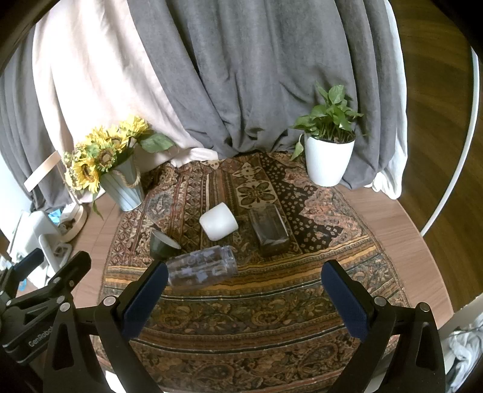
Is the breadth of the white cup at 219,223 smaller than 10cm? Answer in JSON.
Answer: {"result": true}
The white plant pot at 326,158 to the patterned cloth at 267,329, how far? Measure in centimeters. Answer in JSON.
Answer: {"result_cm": 40.1}
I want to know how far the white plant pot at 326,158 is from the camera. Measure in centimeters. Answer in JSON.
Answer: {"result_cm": 42.5}
